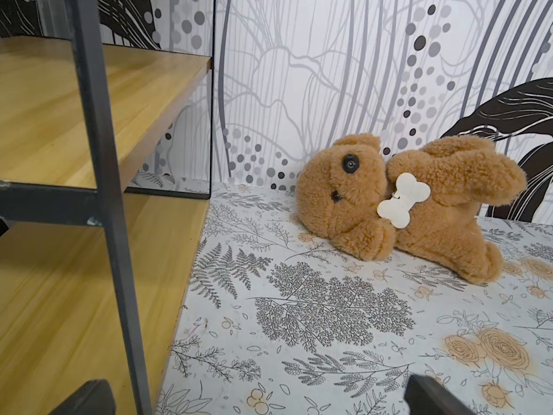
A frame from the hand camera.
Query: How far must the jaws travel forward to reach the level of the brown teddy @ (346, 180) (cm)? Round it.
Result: 25 cm
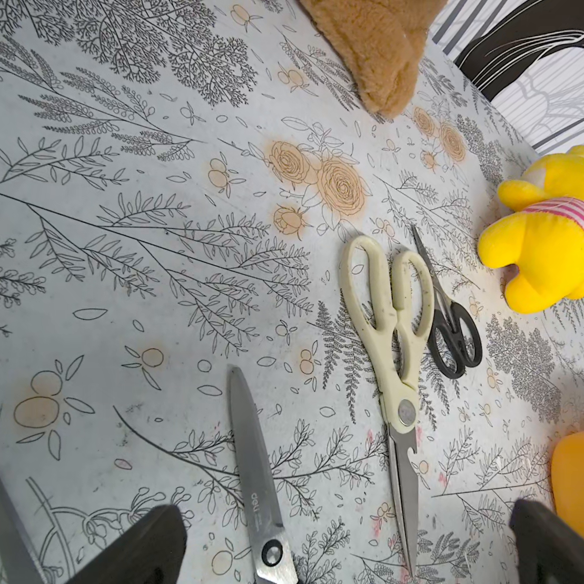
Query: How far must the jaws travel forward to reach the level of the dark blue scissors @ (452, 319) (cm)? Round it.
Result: 19 cm
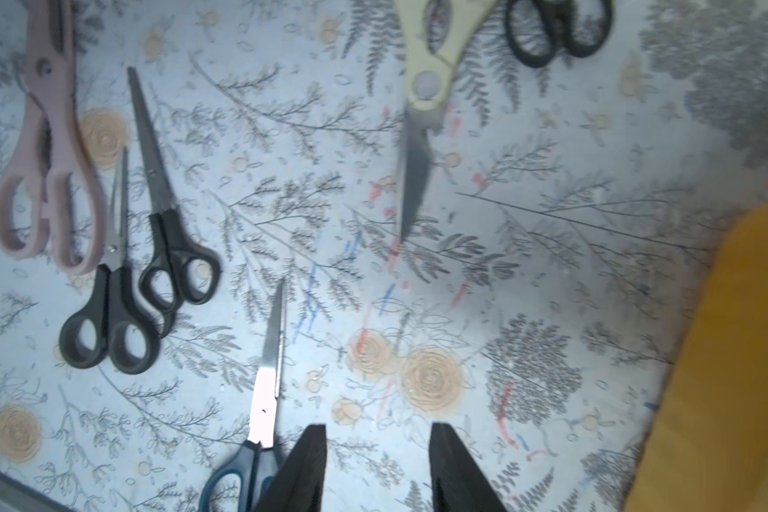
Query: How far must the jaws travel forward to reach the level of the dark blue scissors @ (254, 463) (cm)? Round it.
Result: 5 cm
